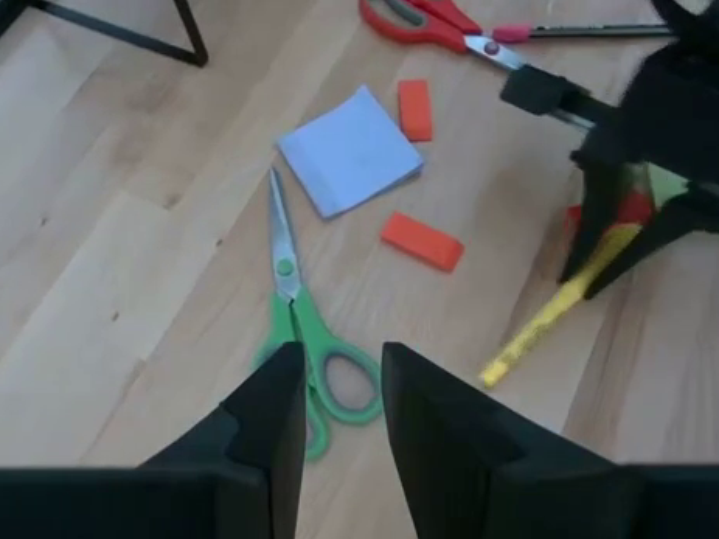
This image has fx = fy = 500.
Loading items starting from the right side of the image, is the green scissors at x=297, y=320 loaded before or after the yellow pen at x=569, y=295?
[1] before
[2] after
2
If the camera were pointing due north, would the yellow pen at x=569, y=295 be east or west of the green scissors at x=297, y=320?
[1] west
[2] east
2
